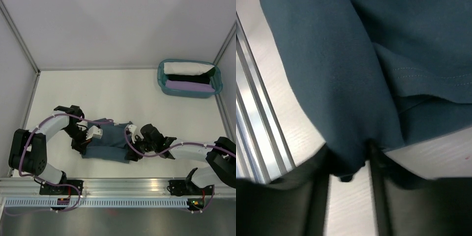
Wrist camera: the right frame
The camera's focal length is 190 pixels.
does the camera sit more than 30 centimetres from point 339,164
No.

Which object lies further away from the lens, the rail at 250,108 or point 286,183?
The rail at 250,108 is further away.

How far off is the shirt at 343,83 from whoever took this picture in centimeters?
Close to 11.9 centimetres.

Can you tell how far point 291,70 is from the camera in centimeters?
It's 12.5 centimetres away.

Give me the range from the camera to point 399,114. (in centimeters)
Maybe 15.8 centimetres.

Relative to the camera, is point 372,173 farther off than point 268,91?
No.

